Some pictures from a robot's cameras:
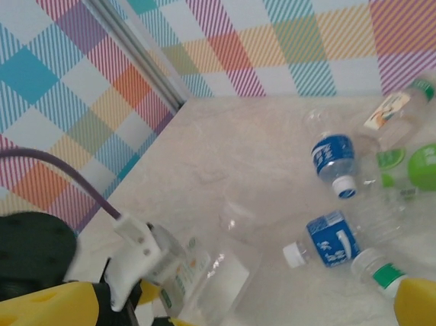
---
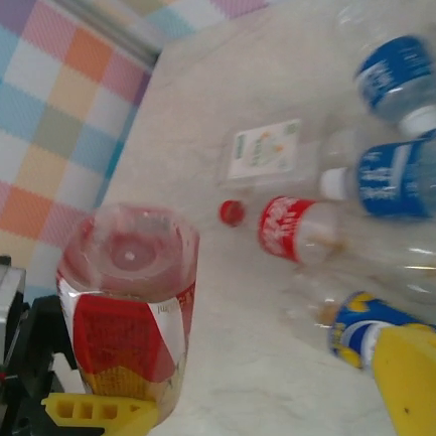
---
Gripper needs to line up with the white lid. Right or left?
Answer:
right
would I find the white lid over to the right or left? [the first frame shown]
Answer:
right
